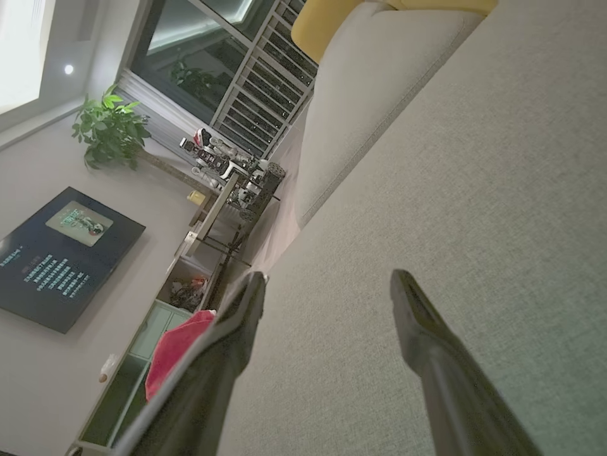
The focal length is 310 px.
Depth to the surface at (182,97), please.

about 14.0 ft

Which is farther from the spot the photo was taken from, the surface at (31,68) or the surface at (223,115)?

the surface at (223,115)

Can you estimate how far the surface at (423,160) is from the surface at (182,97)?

about 15.2 ft

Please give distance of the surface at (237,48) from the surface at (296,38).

about 4.7 ft

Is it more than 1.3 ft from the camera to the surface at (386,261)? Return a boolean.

false

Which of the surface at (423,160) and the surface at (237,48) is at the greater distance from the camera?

the surface at (237,48)

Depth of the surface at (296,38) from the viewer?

about 8.9 ft

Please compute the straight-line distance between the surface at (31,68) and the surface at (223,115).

about 6.5 ft

